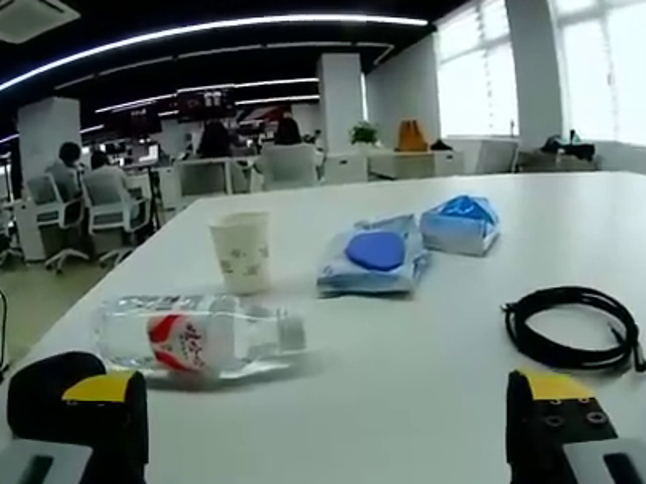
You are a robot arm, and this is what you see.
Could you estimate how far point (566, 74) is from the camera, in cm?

210.9 cm

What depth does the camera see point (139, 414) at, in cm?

8.3 cm

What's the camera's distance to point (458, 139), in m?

3.722 m

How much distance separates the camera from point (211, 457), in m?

0.164 m

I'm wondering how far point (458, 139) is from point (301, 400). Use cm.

409.2 cm

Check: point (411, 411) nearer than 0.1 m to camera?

no

